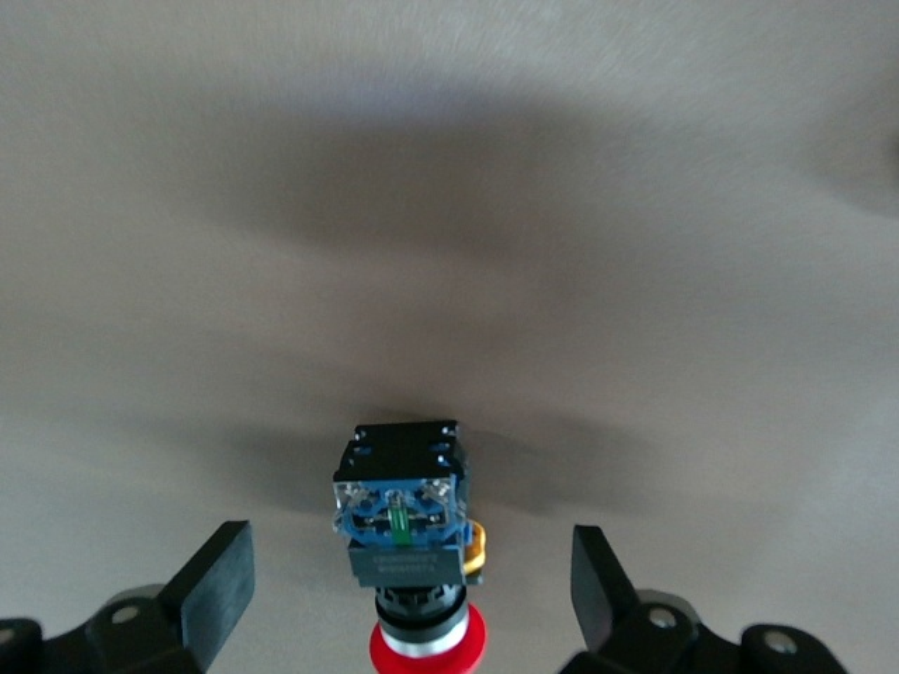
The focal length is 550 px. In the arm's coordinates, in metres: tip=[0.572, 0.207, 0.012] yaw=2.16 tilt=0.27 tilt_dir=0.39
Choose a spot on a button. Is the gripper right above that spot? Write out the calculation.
Button: at (408, 527)
Going straight down, the gripper lands at: (417, 536)
Offset right in the picture ≈ 0.000 m
Offset up in the picture ≈ 0.014 m
Picture right, in the arm's axes = (cos(yaw), sin(yaw)) = (cos(2.16), sin(2.16)) = (-0.556, 0.831)
Picture up, in the arm's axes = (-sin(yaw), cos(yaw)) = (-0.831, -0.556)
Move = offset right × picture right + offset up × picture up = 0.000 × (-0.556, 0.831) + 0.014 × (-0.831, -0.556) = (-0.012, -0.008) m
Goal = tip + move = (0.572, 0.207) + (-0.012, -0.008) = (0.560, 0.199) m
Length of the move = √((-0.012)² + (-0.008)²) = 0.014 m
Lined up (within 0.02 m)? 0.014 < 0.02, so yes
